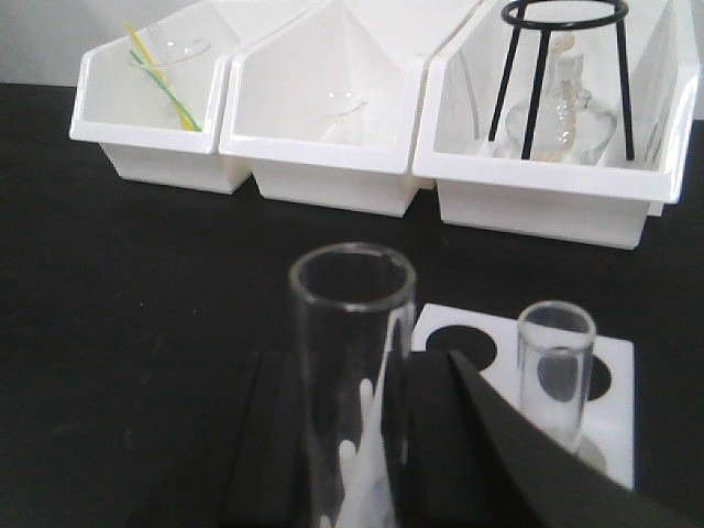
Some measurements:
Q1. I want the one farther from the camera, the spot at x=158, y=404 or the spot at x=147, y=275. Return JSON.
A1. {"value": "spot at x=147, y=275"}

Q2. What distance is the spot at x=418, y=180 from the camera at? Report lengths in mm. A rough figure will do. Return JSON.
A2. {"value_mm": 422}

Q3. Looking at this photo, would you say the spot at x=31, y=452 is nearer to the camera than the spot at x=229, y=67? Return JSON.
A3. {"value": true}

